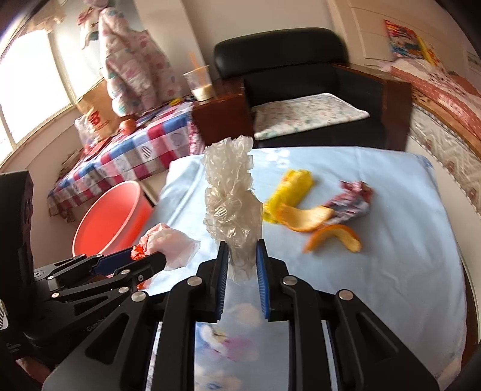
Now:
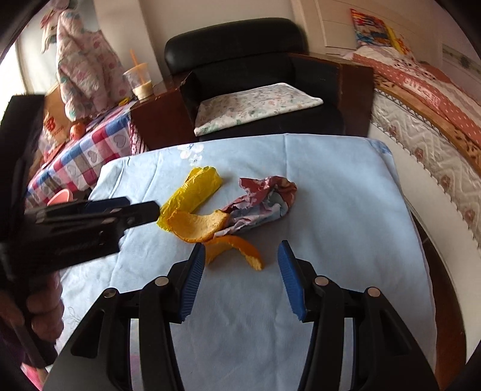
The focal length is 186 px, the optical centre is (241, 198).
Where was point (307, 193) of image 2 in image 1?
[378, 196]
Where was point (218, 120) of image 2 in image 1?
[277, 127]
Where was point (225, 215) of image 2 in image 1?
[328, 209]
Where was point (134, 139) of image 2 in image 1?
[195, 138]
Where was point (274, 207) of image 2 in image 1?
[362, 205]
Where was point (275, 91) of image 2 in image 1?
[324, 102]
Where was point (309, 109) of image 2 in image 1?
[357, 121]
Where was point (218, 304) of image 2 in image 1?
[325, 279]
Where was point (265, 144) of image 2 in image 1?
[341, 154]
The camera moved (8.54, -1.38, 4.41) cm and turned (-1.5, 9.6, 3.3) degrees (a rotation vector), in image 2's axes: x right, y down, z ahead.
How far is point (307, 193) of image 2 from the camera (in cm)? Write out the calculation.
Match in image 1: (378, 196)
Lens distortion: too large to triangulate
Estimated depth ~ 20.0 cm
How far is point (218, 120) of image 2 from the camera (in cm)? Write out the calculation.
Match in image 1: (277, 127)
Lens distortion: too large to triangulate
Estimated depth ~ 58.1 cm
